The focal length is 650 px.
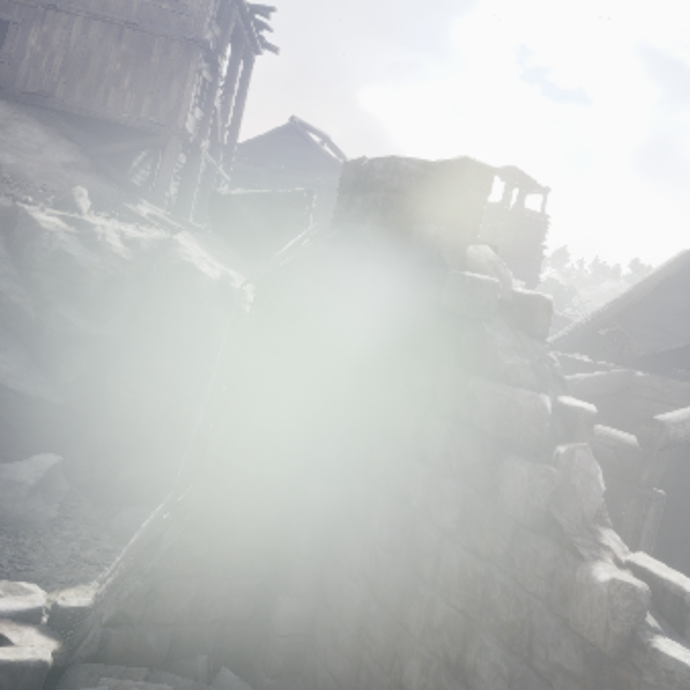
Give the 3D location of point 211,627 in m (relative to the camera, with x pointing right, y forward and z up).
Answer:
(-1.18, 6.73, -2.54)

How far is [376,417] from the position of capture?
20.9 feet

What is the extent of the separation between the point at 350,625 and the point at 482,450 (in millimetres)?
2199

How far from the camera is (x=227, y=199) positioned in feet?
49.9

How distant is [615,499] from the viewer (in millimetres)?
10808

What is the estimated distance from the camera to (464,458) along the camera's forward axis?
207 inches

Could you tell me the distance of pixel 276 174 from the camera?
3562 centimetres

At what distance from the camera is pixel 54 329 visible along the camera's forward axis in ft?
40.6

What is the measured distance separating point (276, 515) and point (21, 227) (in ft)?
31.6

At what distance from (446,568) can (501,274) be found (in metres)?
2.44

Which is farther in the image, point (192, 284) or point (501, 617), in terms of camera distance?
point (192, 284)

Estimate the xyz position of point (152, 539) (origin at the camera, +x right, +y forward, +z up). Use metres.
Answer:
(-1.76, 6.79, -1.76)

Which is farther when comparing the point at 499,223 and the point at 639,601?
the point at 499,223

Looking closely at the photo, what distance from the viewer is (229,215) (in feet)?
50.2

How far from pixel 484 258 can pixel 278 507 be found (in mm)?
3174

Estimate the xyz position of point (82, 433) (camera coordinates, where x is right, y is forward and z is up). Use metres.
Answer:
(-4.76, 13.18, -1.50)

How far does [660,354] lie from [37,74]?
18500mm

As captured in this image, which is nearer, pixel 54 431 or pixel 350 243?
pixel 350 243

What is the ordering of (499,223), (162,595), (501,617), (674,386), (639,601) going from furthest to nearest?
(499,223) > (674,386) > (162,595) > (501,617) > (639,601)

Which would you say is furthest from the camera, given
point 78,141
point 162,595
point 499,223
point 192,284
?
point 499,223

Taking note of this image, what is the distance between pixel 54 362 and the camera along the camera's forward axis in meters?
12.5

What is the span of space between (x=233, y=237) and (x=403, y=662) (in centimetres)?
1160

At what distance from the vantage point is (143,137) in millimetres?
21312
